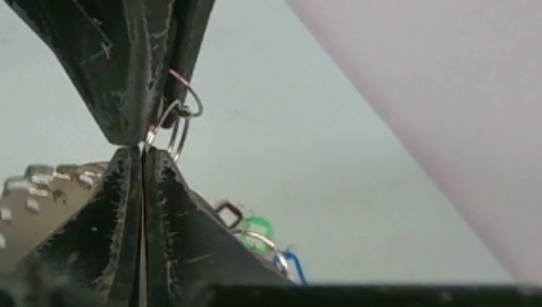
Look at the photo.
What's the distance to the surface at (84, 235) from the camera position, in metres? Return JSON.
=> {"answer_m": 0.091}
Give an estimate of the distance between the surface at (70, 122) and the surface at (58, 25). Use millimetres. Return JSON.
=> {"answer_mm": 429}
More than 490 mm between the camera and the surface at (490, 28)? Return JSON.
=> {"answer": true}
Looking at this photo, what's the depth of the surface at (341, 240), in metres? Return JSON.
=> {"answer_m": 0.634}
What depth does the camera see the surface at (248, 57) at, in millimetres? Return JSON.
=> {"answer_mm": 767}
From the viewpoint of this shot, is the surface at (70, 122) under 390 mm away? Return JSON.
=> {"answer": false}
